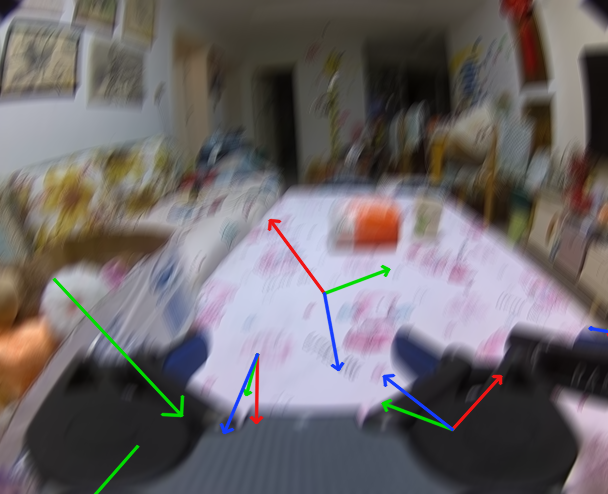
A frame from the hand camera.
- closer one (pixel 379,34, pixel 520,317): pixel 520,317
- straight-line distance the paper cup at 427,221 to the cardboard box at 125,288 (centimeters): 43
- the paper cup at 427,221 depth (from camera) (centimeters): 44
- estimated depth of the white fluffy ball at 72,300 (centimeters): 13
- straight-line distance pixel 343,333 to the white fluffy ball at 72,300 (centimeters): 22
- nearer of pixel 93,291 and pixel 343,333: pixel 93,291
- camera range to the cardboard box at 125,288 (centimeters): 16
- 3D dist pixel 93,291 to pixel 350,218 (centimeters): 35
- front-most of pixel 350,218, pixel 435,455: pixel 435,455
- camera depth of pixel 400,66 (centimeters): 321
